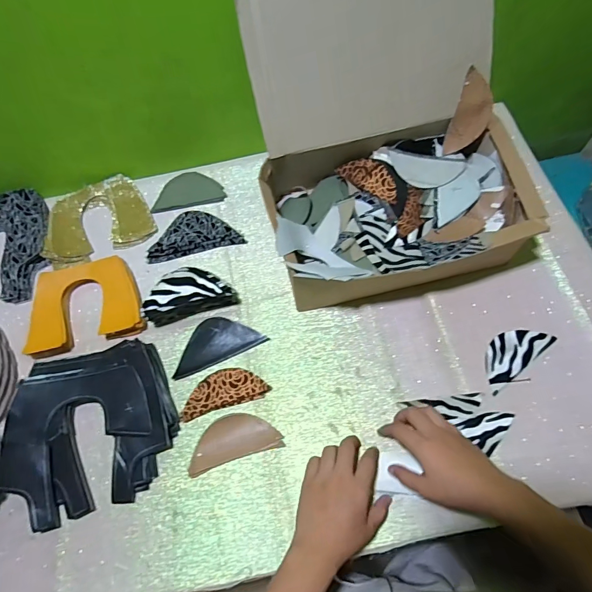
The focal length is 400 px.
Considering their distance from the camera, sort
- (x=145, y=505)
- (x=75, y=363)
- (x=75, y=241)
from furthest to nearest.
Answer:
(x=75, y=241)
(x=75, y=363)
(x=145, y=505)

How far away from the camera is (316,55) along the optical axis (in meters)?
0.506

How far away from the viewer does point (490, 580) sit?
51.9 cm

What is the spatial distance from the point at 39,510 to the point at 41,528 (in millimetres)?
19

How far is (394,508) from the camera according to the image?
466mm

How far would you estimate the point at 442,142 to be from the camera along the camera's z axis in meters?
0.574

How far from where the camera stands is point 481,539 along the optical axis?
0.545m

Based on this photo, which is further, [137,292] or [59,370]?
[137,292]

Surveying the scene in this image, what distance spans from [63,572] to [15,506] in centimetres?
10.3

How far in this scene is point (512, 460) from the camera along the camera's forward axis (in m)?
0.471

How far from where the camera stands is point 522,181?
1.653 feet

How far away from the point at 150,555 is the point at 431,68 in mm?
692

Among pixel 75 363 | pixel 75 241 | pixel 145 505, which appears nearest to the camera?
pixel 145 505

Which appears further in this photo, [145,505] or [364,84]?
[364,84]

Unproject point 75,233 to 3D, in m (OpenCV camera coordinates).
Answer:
(-0.346, -0.098, 0.622)

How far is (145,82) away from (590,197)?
2.500ft

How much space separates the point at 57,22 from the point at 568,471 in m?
0.803

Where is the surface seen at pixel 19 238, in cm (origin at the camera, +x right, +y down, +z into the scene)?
(-42.1, -8.7, 60.4)

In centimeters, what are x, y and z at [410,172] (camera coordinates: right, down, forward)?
(16.3, -17.5, 56.4)

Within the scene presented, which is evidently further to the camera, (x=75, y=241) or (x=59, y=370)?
(x=75, y=241)

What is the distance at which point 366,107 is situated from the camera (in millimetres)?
544

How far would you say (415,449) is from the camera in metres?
0.427

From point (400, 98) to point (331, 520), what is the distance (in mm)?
522
